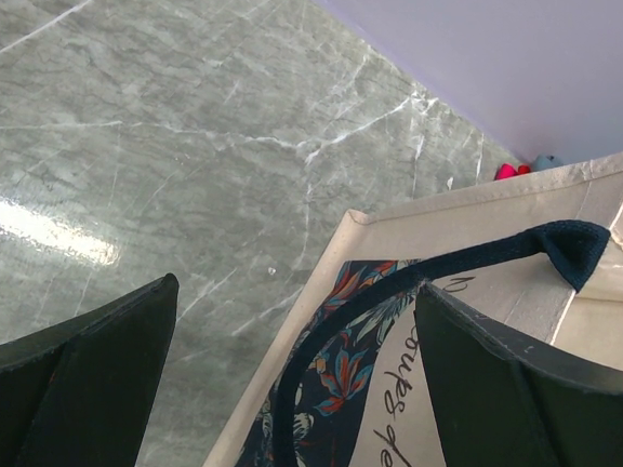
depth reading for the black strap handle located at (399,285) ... 24.0 centimeters
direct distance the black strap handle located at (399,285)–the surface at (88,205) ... 23.9 centimeters
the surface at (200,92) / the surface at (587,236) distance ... 31.2 centimeters
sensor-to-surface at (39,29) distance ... 31.3 centimeters
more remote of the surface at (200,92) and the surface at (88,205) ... the surface at (200,92)
